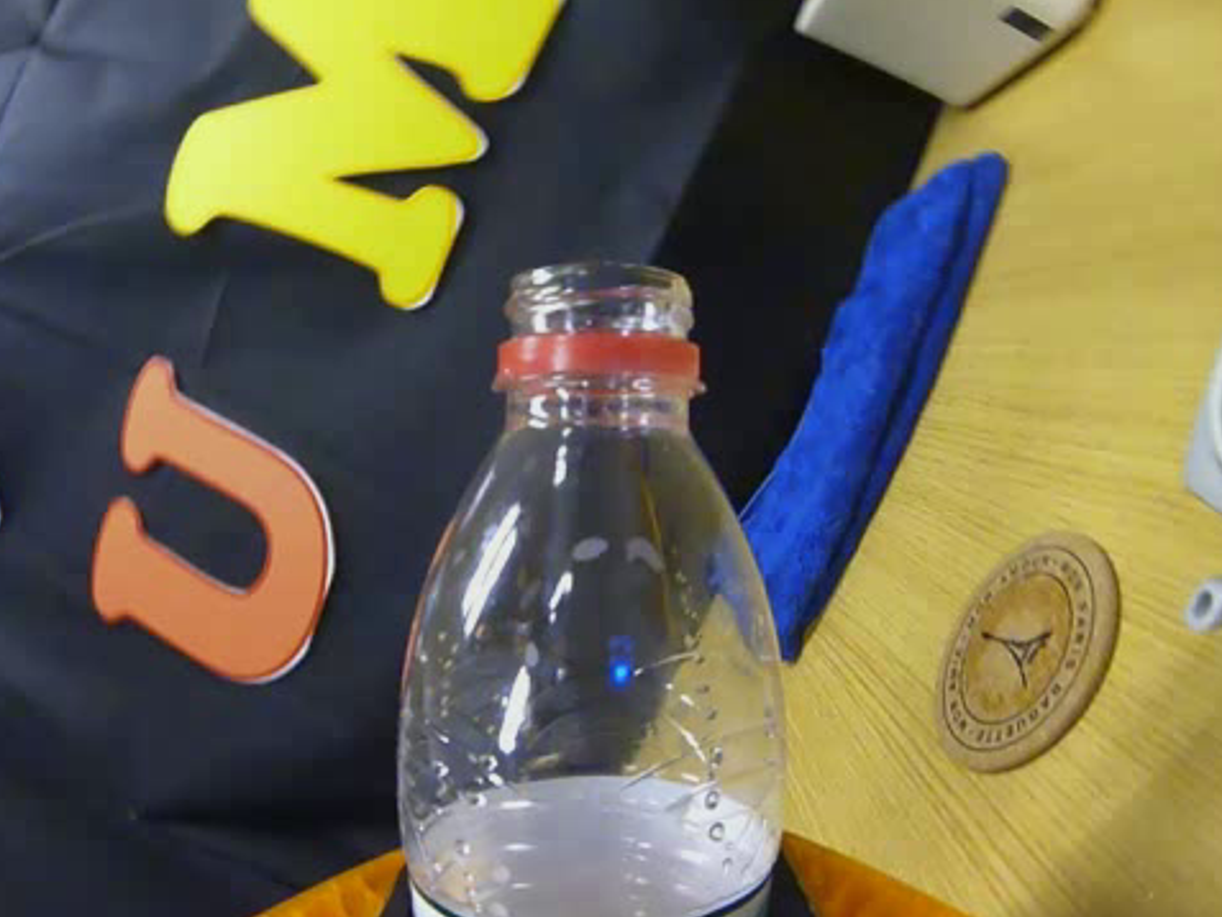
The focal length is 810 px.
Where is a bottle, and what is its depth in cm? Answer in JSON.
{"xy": [593, 723], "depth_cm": 9.4}
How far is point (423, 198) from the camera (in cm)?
58.8
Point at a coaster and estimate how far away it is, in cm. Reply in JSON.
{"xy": [1026, 651], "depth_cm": 25.1}
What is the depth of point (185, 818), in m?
0.73
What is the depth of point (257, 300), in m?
0.63
